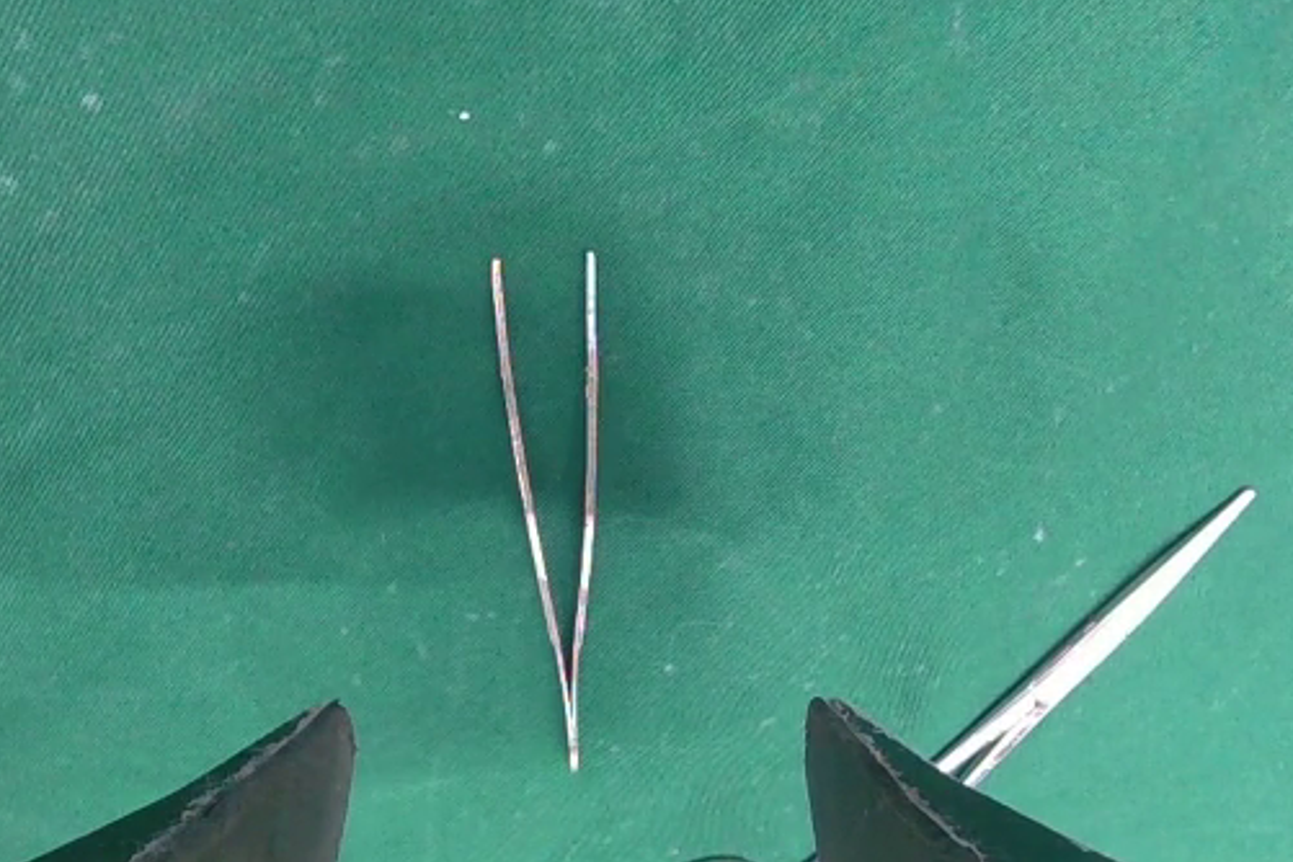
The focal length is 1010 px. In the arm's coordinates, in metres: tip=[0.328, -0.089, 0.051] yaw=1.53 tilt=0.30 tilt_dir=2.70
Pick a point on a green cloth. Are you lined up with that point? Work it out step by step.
Green cloth: pixel (1023, 238)
Going straight down, the gripper lands at: (564, 585)
Offset right in the image ≈ 0.072 m
Offset up in the image ≈ 0.059 m
Image right, in the arm's axes = (cos(yaw), sin(yaw)) = (cos(1.53), sin(1.53)) = (0.041, 0.999)
Image up, in the arm's axes = (-sin(yaw), cos(yaw)) = (-0.999, 0.041)
Move = offset right × image right + offset up × image up = 0.072 × (0.041, 0.999) + 0.059 × (-0.999, 0.041) = (-0.056, 0.074) m
Target = tip + move = (0.328, -0.089) + (-0.056, 0.074) = (0.272, -0.015) m
Length of the move = √((-0.056)² + 0.074²) = 0.093 m
Lined up (within 0.02 m)? 0.093 ≥ 0.02, so no
